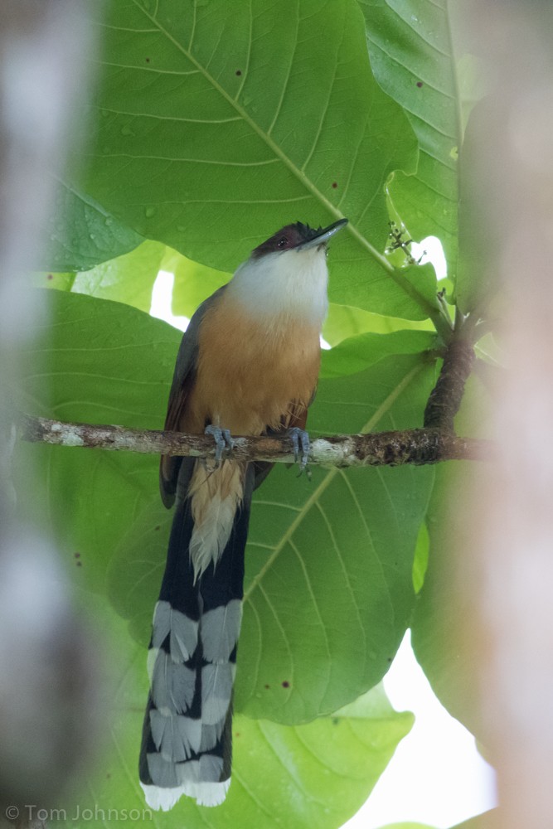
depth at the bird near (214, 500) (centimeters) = 80
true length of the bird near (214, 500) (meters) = 0.36
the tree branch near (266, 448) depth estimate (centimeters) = 71
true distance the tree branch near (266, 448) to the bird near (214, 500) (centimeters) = 11
